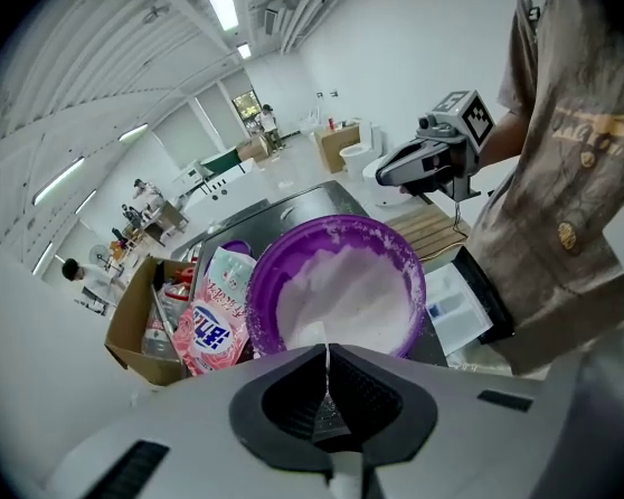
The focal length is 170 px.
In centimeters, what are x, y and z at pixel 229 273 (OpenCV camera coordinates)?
(-16.3, 4.6, 31.6)

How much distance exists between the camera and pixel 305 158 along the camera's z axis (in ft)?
11.52

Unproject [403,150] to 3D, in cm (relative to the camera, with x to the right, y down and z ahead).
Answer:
(13.4, -15.1, 21.5)

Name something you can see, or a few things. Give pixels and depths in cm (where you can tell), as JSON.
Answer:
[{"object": "scoop", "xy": [330, 422]}, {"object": "bowl", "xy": [261, 307], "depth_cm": 17.1}, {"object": "bag", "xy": [210, 328], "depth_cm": 28.8}, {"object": "drawer", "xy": [456, 307], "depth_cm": 24.6}, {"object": "box", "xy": [132, 319]}]

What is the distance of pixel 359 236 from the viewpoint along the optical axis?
17.8cm

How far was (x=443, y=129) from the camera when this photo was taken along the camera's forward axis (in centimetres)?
16.6

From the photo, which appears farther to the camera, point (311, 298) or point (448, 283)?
point (448, 283)

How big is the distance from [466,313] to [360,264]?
0.26 metres

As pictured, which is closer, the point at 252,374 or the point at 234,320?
the point at 252,374

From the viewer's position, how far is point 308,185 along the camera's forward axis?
280.0 cm

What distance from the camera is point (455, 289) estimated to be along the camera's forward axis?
26.5 cm

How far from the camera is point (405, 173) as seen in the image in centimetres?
19.8

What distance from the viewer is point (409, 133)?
1.54 metres

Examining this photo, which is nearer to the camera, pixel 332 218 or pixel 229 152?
pixel 332 218

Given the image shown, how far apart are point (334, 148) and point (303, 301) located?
290.0cm

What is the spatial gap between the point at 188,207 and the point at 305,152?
2.75m

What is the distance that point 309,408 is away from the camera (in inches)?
2.87

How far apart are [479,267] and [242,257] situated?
484 millimetres
